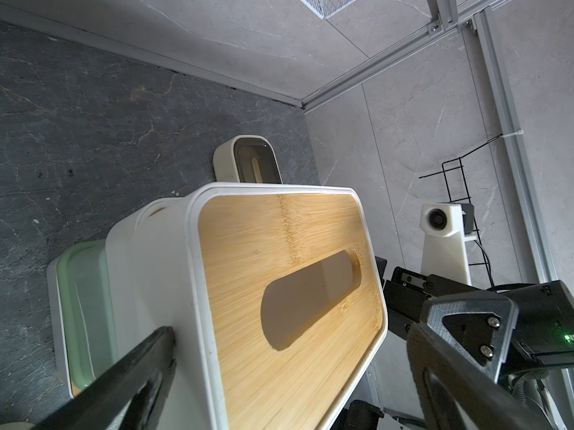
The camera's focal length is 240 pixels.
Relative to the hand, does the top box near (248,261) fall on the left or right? left
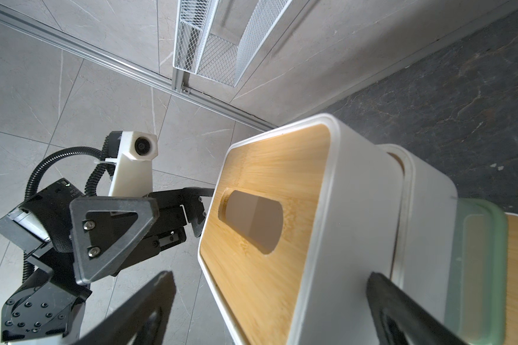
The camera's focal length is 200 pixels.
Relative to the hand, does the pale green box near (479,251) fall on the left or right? right
